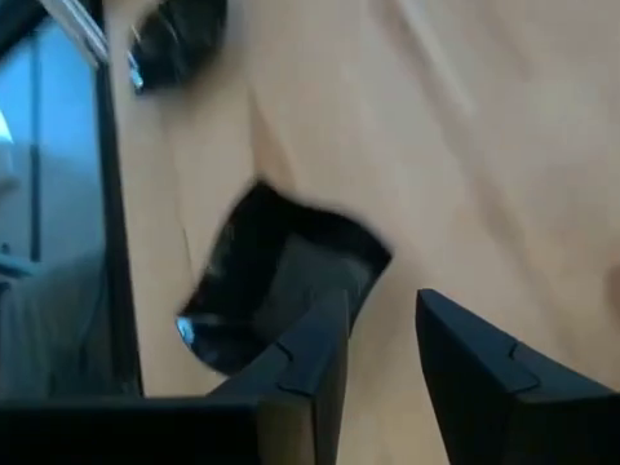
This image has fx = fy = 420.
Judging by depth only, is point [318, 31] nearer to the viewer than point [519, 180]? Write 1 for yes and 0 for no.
0
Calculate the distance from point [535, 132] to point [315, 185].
0.114 m
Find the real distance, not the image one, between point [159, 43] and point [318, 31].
0.128 m
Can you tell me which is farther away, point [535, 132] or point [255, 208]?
point [255, 208]
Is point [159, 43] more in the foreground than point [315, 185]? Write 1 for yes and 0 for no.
0
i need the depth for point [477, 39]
0.205 m
